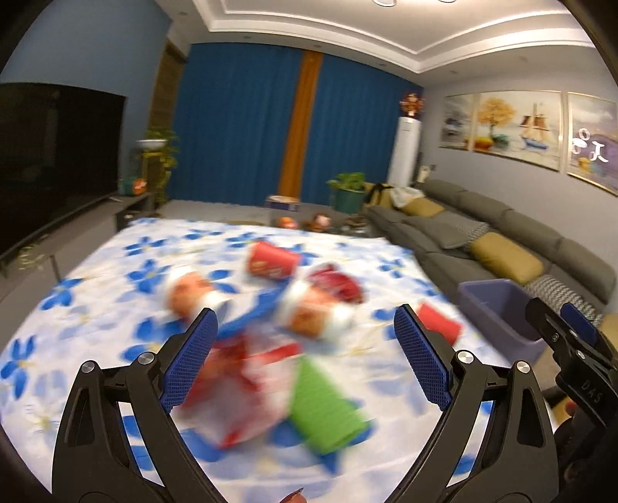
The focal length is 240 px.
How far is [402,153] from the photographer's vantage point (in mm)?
3016

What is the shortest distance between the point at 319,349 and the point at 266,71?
3482 millimetres

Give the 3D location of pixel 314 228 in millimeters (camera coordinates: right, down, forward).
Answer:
(48, -108, 1397)

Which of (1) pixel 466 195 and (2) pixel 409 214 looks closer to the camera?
(1) pixel 466 195

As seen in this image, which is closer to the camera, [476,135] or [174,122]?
[476,135]

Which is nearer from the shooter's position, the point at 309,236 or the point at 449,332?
the point at 449,332

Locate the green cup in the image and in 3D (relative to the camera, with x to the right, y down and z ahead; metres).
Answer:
[325, 410], at (0.017, 0.145, 0.171)

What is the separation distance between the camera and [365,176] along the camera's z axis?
3.349 m

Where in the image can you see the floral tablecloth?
(97, 310)

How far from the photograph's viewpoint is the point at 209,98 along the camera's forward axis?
2603mm

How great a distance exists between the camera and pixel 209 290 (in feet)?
0.875

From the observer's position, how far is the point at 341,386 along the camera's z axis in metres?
0.231

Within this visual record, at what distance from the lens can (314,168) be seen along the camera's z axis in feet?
10.557

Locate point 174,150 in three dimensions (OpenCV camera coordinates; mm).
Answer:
(-1368, -992, 2016)

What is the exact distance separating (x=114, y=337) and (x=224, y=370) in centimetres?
18.3

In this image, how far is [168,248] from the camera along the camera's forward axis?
1.481 feet

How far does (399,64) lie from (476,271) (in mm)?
2903

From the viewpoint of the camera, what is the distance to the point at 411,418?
7.44 inches

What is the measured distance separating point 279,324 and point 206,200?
128.77 inches
